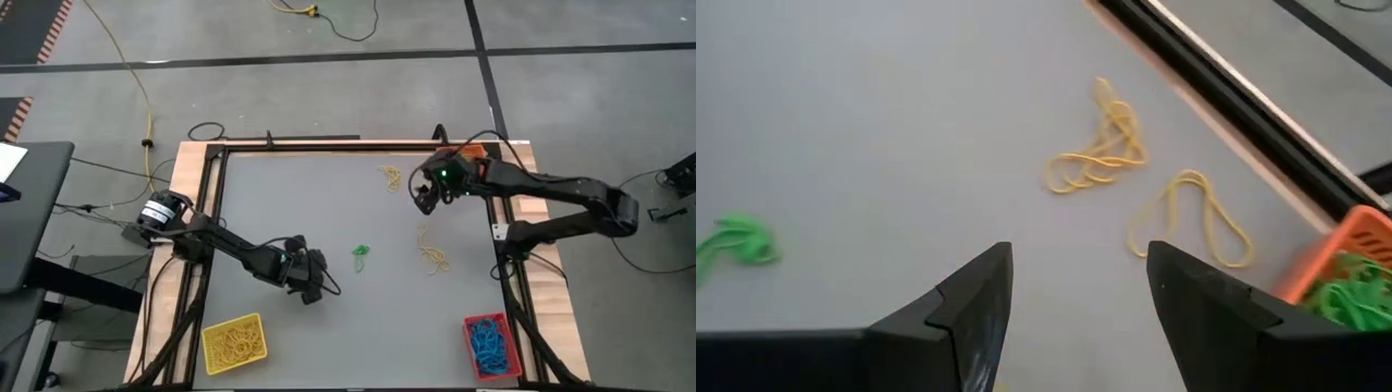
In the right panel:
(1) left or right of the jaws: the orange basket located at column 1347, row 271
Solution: right
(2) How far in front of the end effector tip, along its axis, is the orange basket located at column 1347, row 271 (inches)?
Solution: about 4.1 in
